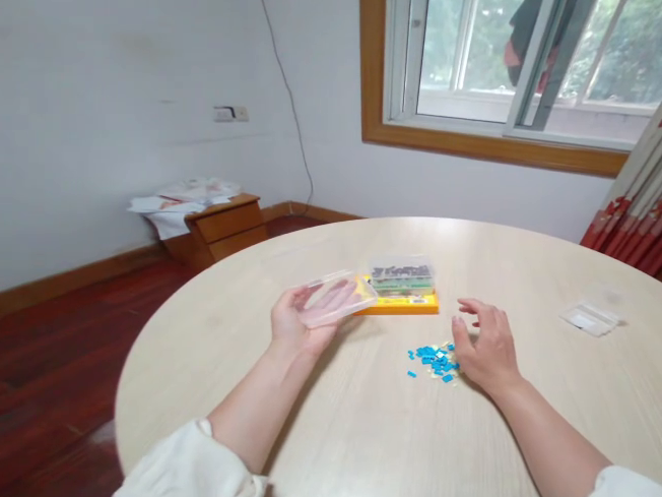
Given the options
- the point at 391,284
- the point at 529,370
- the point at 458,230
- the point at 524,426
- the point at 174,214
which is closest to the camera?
the point at 524,426

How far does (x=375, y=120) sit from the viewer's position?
1946 millimetres

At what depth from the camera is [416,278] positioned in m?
0.47

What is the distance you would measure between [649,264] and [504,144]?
1.11 m

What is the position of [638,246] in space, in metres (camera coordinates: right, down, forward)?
(1.508, -0.035, 1.323)

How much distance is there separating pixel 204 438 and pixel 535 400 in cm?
28.6

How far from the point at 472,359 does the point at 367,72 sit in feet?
6.58

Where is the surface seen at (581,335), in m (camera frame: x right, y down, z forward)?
(0.347, 0.158, 0.371)

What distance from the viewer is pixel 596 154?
143.9 cm

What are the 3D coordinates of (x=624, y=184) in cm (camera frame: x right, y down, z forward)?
(129.1, -39.7, 125.4)

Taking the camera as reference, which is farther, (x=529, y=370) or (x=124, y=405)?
(x=124, y=405)

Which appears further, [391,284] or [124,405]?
[391,284]

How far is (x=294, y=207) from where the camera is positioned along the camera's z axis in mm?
2732

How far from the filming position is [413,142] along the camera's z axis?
77.88 inches

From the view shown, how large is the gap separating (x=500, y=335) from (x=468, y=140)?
1739 mm

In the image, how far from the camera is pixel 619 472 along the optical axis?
169 mm

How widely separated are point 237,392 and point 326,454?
0.11 meters

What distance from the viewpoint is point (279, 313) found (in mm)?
369

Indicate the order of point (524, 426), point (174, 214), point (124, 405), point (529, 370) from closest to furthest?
point (524, 426)
point (529, 370)
point (124, 405)
point (174, 214)

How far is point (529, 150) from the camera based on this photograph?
5.190 feet

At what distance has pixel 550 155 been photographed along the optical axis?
1.56m

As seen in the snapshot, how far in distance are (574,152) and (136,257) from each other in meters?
2.42

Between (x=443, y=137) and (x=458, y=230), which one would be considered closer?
(x=458, y=230)
